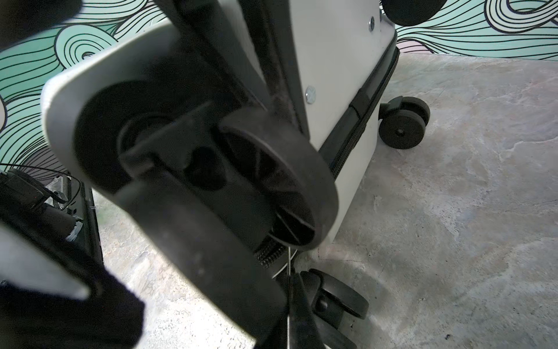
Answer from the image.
Q1. What's the depth of the point at (431,336) in this frame?
A1. 16.6 cm

Q2. Estimate how far from the lens the point at (431,281) is.
A2. 18.9 cm

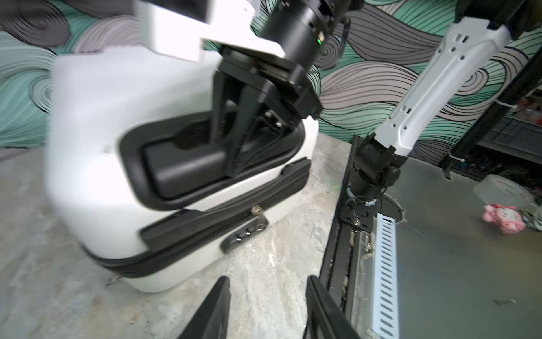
Q3. What's the depth of the white suitcase @ (96,123) in this frame?
A3. 17.6 cm

Q4. Estimate how far from the lens the point at (92,312) is.
A4. 25.4 cm

